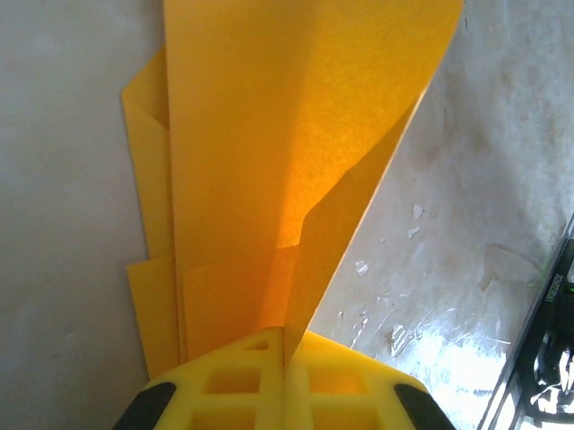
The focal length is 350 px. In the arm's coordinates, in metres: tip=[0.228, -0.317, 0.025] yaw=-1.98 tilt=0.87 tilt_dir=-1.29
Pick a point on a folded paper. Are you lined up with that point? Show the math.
Folded paper: at (269, 134)
Going straight down, the gripper lands at: (256, 337)
Error right in the image: about -0.001 m
Error up in the image: about 0.058 m
Image right, in the arm's axes = (cos(yaw), sin(yaw)) = (cos(-1.98), sin(-1.98)) = (-0.398, -0.917)
Image up, in the arm's axes = (-sin(yaw), cos(yaw)) = (0.917, -0.398)
Move = error right * image right + error up * image up = -0.001 * (-0.398, -0.917) + 0.058 * (0.917, -0.398) = (0.054, -0.022) m
New position = tip + move = (0.228, -0.317) + (0.054, -0.022) = (0.282, -0.339) m
Length of the move = sqrt(0.054^2 + (-0.022)^2) = 0.058 m
Lined up (within 0.02 m)? 0.058 >= 0.02, so no
